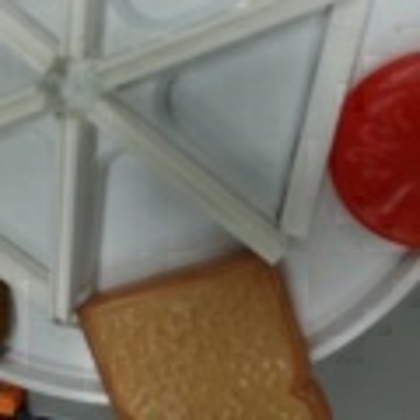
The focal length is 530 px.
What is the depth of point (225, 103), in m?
0.182
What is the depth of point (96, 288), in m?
0.213
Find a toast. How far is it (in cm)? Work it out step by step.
Position in the image: (222, 337)
Endpoints: (110, 389), (300, 329)
Size in the image = √((300 - 110)² + (389 - 329)²) = 199 px
Physical size ≈ 7.9 cm
Depth = focal length · physical size / size in the image = 530 · 7.9 / 199 = 21.0 cm
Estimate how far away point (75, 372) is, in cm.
23.4
